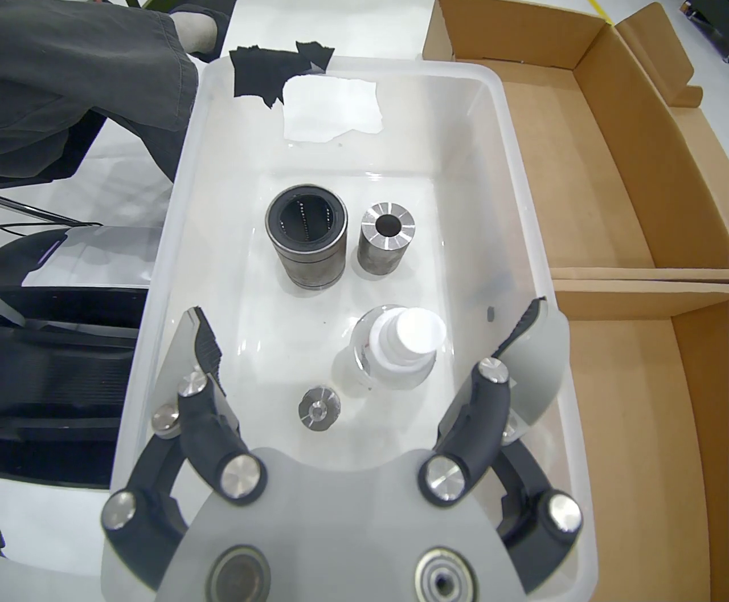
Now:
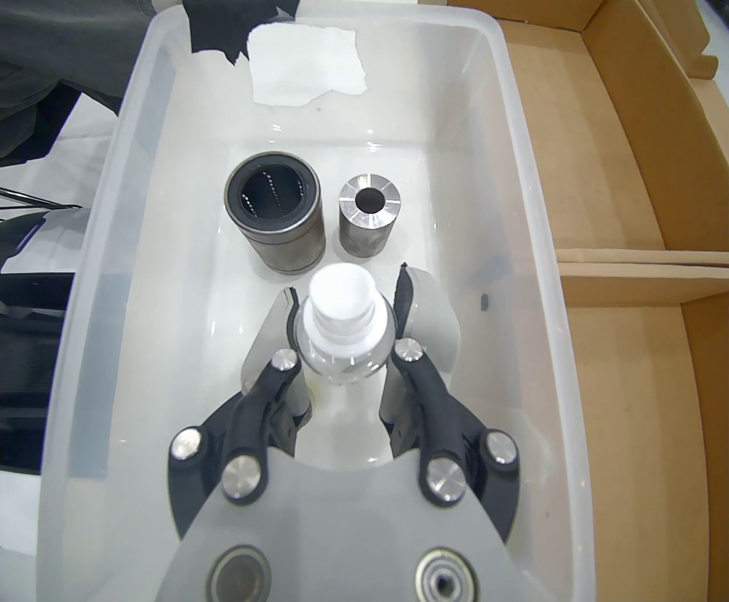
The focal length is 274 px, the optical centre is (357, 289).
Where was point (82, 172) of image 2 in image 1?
[98, 191]
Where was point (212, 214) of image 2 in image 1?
[242, 235]
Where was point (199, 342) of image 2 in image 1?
[230, 351]
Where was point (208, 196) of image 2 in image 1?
[240, 219]
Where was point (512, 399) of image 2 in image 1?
hidden
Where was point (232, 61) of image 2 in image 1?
[269, 105]
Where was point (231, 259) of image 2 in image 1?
[260, 275]
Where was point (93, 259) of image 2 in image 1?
[162, 278]
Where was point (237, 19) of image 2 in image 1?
[276, 71]
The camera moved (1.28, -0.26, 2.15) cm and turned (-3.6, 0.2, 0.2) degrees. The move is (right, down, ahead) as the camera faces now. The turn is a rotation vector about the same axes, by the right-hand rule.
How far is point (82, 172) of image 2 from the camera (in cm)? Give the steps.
Same point in image 1: (98, 191)
Lens distortion: too large to triangulate
Depth by eye ≈ 85.0 cm
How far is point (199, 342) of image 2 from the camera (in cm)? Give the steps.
Same point in image 1: (230, 351)
Lens distortion: small
Without the rotation = (230, 351) rotated by (3.6, -0.2, -0.2) degrees = (231, 334)
Parallax in x = 231 - 199 = 32 px
Pixels from centre = 231 - 357 = -126 px
Depth = (focal length × move right - pixels from centre × move ahead) / parallax = (274 × 1.28 - (-126) × 2.15) / 32 = (350.72 - (-270.9)) / 32 = 621.62 / 32 = 19.4 cm
